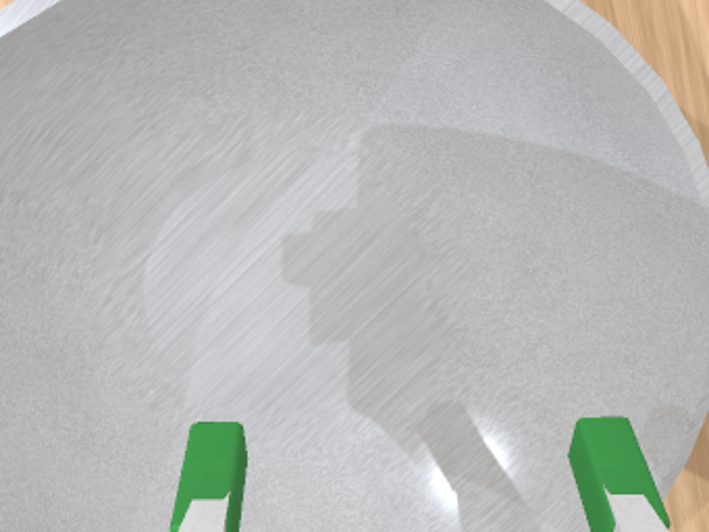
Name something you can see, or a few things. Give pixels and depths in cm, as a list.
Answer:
- bowl (269, 264): 17.7 cm

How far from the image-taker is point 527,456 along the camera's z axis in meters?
0.19

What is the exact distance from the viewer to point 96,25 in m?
0.12

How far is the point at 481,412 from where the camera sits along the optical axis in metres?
0.19

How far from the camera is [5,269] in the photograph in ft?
0.49

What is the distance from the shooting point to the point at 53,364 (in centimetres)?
16.7

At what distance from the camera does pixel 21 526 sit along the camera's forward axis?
0.16 meters

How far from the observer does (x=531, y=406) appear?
0.19m

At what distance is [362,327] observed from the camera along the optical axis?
0.619 ft
